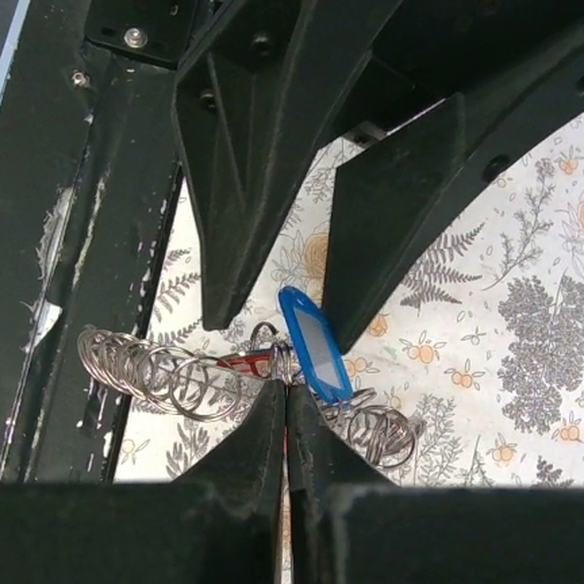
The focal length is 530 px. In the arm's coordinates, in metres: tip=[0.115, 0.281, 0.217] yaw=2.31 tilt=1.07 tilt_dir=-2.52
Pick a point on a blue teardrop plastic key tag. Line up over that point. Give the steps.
Blue teardrop plastic key tag: pixel (319, 357)
Where the gripper would land: (229, 414)
Offset right in the image ≈ 0.011 m
Offset up in the image ≈ 0.013 m
Image right, in the arm's axes = (cos(yaw), sin(yaw)) = (cos(2.31), sin(2.31)) = (-0.674, 0.739)
Image up, in the arm's axes = (-sin(yaw), cos(yaw)) = (-0.739, -0.674)
Move = offset right · image right + offset up · image up = 0.011 · (-0.674, 0.739) + 0.013 · (-0.739, -0.674) = (-0.017, -0.001) m
New position = tip + move = (0.115, 0.281) + (-0.017, -0.001) = (0.098, 0.280) m
Distance to move = √((-0.017)² + (-0.001)²) = 0.017 m
Lined up before moving (within 0.02 m)? 0.017 < 0.02, so yes
